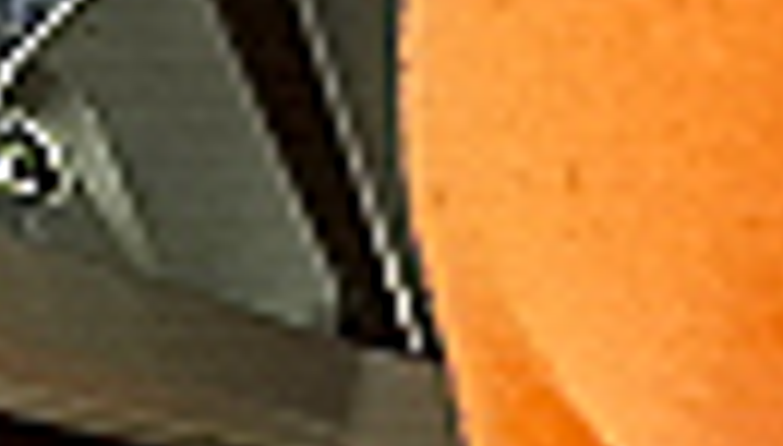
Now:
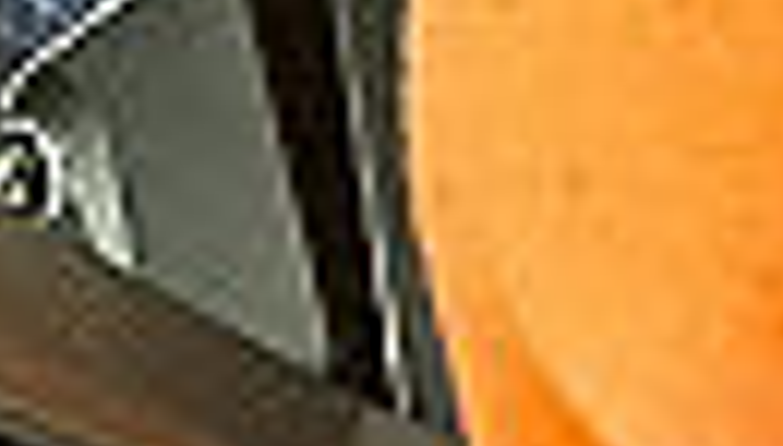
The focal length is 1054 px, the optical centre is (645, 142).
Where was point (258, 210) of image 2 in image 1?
[253, 177]
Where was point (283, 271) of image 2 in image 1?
[283, 228]
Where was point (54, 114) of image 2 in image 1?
[42, 103]
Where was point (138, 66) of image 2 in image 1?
[115, 51]
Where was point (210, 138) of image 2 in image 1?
[195, 111]
